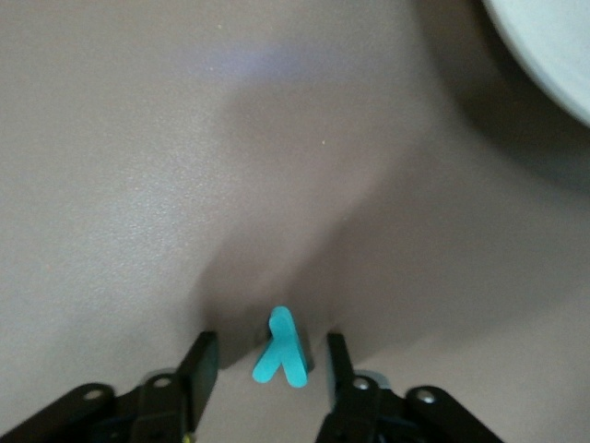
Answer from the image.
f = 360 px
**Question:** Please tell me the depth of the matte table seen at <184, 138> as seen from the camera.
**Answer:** Around 137 mm.

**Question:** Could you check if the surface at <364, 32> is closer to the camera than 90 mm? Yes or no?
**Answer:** No.

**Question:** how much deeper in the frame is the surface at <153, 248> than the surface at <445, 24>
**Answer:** Around 21 mm.

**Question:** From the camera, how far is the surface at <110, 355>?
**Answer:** Around 159 mm.

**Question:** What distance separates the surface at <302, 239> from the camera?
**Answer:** Around 145 mm.

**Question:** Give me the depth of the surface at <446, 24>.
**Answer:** Around 126 mm.

